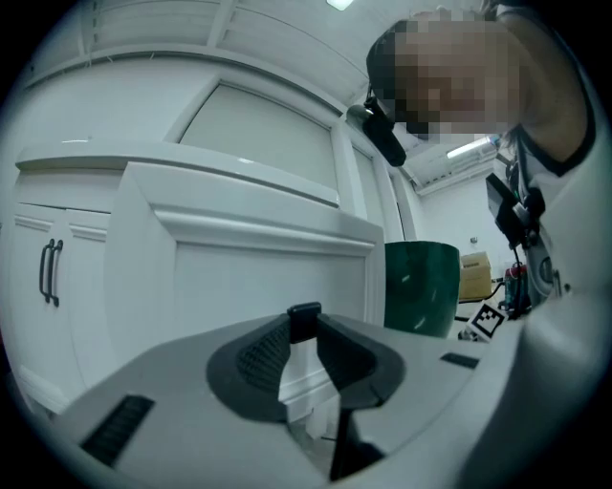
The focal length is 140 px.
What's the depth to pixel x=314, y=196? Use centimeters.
34.7

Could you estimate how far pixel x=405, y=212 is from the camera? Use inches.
94.5

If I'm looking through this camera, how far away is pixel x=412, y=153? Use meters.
2.155

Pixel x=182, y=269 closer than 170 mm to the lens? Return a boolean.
True

